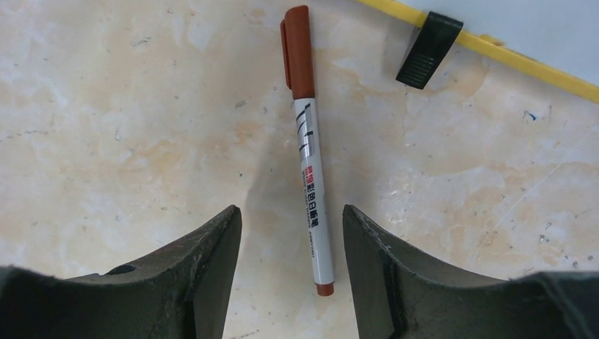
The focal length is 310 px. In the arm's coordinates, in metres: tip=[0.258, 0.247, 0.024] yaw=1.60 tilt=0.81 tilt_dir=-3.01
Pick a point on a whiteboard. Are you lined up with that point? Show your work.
Whiteboard: at (545, 28)
Spot straight below the gripper: (294, 209)
Offset right in the picture ≈ 0.091 m
Offset up in the picture ≈ 0.073 m
Picture right, in the arm's axes = (cos(yaw), sin(yaw)) = (cos(1.60), sin(1.60)) = (-0.029, 1.000)
Picture up, in the arm's axes = (-sin(yaw), cos(yaw)) = (-1.000, -0.029)
Move = offset right * picture right + offset up * picture up = 0.091 * (-0.029, 1.000) + 0.073 * (-1.000, -0.029) = (-0.076, 0.089) m
Goal = tip + move = (0.258, 0.247) + (-0.076, 0.089) = (0.182, 0.336) m
Distance to move = sqrt((-0.076)^2 + 0.089^2) = 0.117 m
Lined up (within 0.02 m)? 0.117 >= 0.02, so no
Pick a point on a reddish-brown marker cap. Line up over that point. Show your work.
Reddish-brown marker cap: at (296, 38)
Spot straight below the gripper: (294, 209)
Offset right in the picture ≈ 0.002 m
Offset up in the picture ≈ 0.083 m
Picture right, in the arm's axes = (cos(yaw), sin(yaw)) = (cos(1.60), sin(1.60)) = (-0.029, 1.000)
Picture up, in the arm's axes = (-sin(yaw), cos(yaw)) = (-1.000, -0.029)
Move = offset right * picture right + offset up * picture up = 0.002 * (-0.029, 1.000) + 0.083 * (-1.000, -0.029) = (-0.083, 0.000) m
Goal = tip + move = (0.258, 0.247) + (-0.083, 0.000) = (0.175, 0.247) m
Distance to move = sqrt((-0.083)^2 + 0.000^2) = 0.083 m
Lined up before the move (within 0.02 m)? 0.083 >= 0.02, so no
